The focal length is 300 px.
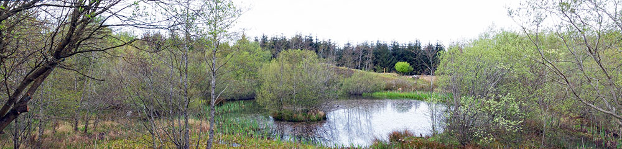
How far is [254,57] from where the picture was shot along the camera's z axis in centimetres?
2644

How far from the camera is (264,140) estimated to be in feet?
32.8

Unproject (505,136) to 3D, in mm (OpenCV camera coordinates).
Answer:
(5795, 1845, 8906)

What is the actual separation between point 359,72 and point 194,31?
28.9m

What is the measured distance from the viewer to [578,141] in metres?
10.0

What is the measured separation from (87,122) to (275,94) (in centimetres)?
805

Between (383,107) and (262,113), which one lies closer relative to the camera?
(262,113)

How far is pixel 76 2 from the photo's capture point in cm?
299

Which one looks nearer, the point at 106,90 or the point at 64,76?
the point at 64,76

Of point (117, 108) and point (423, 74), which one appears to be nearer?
point (117, 108)

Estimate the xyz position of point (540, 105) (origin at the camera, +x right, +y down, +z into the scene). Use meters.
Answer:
(6.61, 0.89, 8.62)

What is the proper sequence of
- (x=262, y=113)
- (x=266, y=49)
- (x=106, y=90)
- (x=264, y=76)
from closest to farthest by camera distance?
(x=106, y=90) → (x=262, y=113) → (x=264, y=76) → (x=266, y=49)

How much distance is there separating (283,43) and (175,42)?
4068 centimetres

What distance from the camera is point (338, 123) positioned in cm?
1480

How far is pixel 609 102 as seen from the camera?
308 inches

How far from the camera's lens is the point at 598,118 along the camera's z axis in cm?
1048

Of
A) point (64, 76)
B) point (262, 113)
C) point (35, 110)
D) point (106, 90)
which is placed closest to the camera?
point (35, 110)

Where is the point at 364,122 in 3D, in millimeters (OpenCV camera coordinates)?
(2721, 2438, 15109)

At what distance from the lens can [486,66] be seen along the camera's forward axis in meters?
8.41

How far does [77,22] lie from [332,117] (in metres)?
14.1

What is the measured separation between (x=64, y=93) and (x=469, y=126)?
1121 cm

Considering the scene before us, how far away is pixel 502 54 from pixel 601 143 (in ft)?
15.0

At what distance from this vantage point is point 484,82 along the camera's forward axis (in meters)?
8.38
